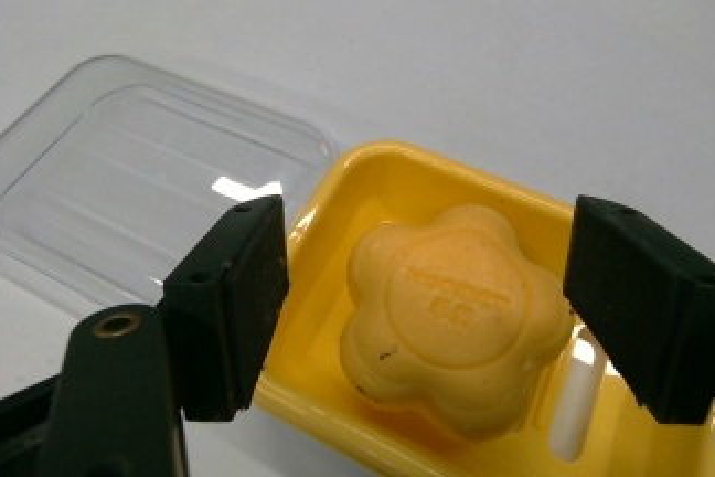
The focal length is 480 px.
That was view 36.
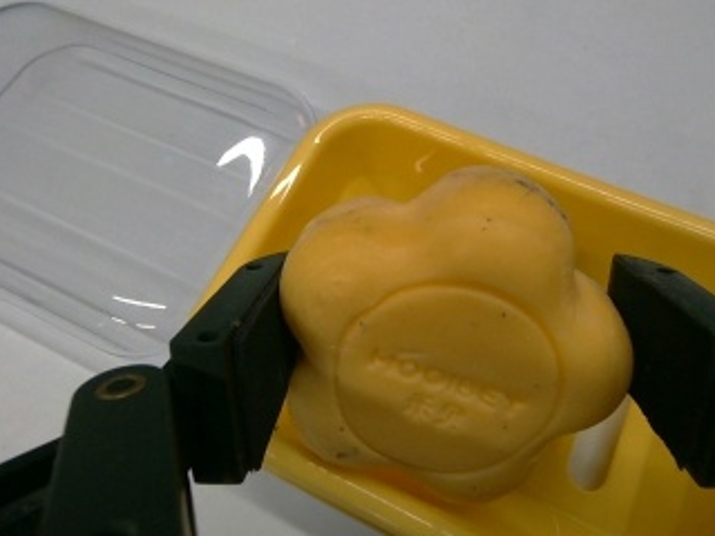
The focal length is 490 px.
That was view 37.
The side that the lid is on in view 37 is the left.
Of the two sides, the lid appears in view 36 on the left.
